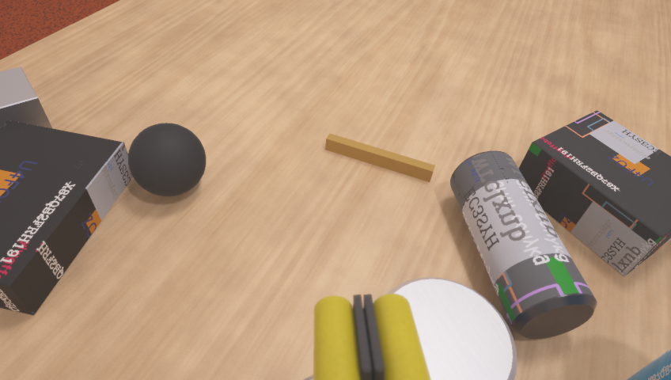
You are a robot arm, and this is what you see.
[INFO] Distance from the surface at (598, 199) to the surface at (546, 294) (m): 0.112 metres
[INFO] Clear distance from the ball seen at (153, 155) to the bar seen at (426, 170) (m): 0.106 metres
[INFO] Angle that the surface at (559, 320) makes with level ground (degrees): 90°
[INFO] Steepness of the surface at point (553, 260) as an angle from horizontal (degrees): 0°
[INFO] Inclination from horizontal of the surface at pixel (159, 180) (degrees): 78°
